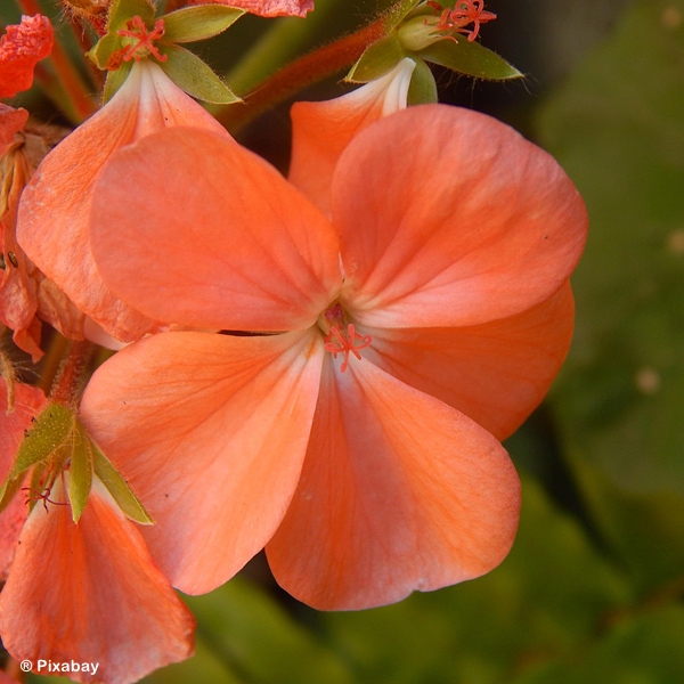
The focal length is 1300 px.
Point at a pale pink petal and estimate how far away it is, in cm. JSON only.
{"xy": [75, 186], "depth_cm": 10.3}
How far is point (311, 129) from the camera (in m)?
0.12
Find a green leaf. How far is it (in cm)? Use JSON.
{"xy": [470, 59], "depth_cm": 10.9}
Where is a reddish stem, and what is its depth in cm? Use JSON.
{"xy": [303, 74], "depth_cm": 11.8}
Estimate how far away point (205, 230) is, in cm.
9.6
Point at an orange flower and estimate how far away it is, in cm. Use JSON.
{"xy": [348, 358], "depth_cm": 10.8}
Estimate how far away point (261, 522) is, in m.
0.10
